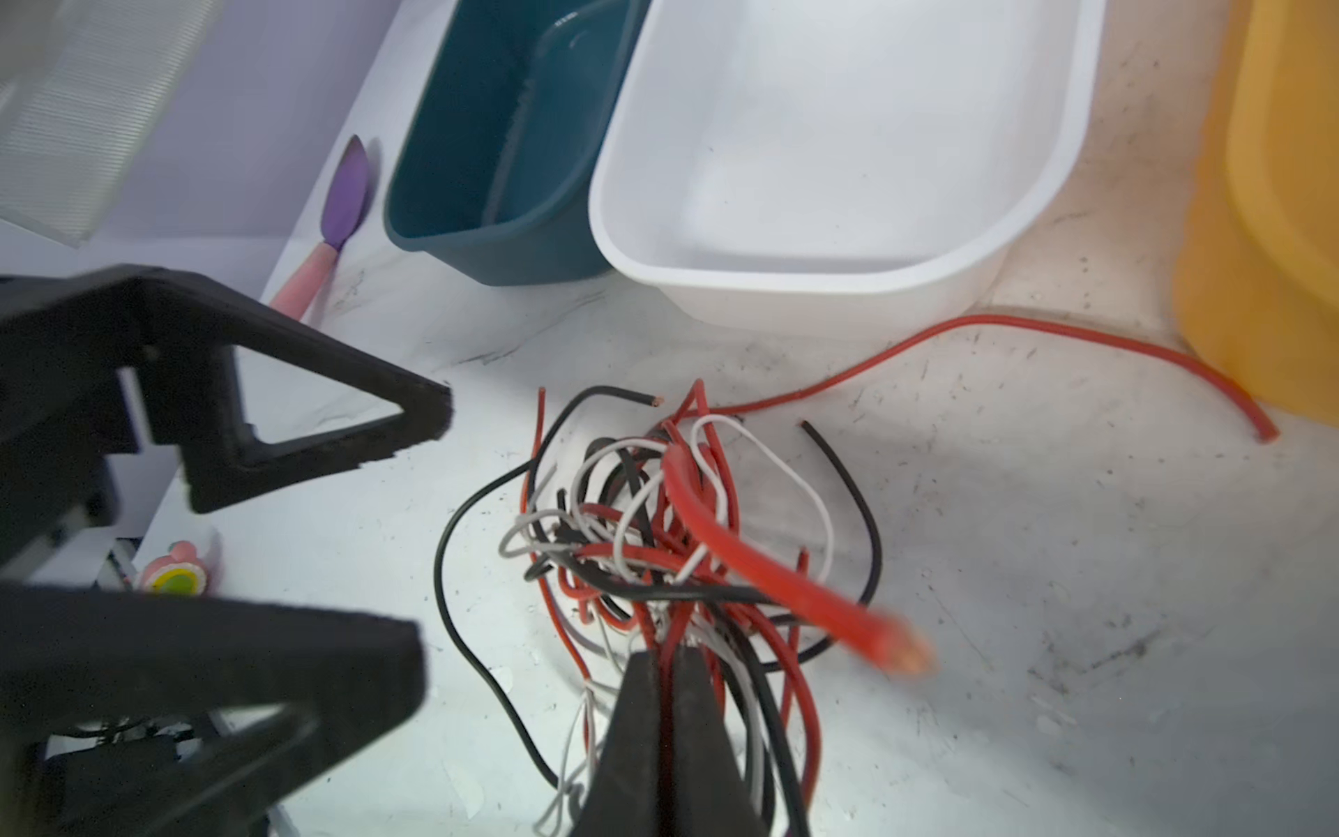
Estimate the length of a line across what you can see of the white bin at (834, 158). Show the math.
Physical span ≈ 15.8 cm
Opposite edges: (596, 169), (1070, 169)
Apparent span = 1070 − 596 = 474 px
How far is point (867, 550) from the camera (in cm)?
17.3
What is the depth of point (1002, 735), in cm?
14.3
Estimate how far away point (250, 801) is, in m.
0.07
